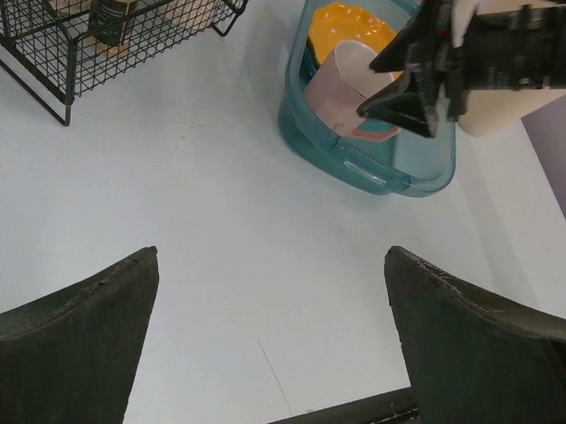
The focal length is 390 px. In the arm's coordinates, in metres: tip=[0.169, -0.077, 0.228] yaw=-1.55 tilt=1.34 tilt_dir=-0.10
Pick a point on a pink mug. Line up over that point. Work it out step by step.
Pink mug: at (344, 83)
Where the gripper would land: (155, 333)
Gap right in the picture ~ 0.143 m
Gap up in the picture ~ 0.246 m
Picture right, in the arm's axes = (cos(yaw), sin(yaw)) = (cos(-1.55), sin(-1.55)) = (0.021, -1.000)
Picture up, in the arm's axes = (-sin(yaw), cos(yaw)) = (1.000, 0.021)
Move = gap right * picture right + gap up * picture up = 0.143 * (0.021, -1.000) + 0.246 * (1.000, 0.021) = (0.249, -0.138) m
Target = tip + move = (0.169, -0.077) + (0.249, -0.138) = (0.418, -0.215) m
Distance to move = sqrt(0.249**2 + (-0.138)**2) = 0.285 m
Lined up before moving (within 0.02 m)? 0.285 >= 0.02, so no
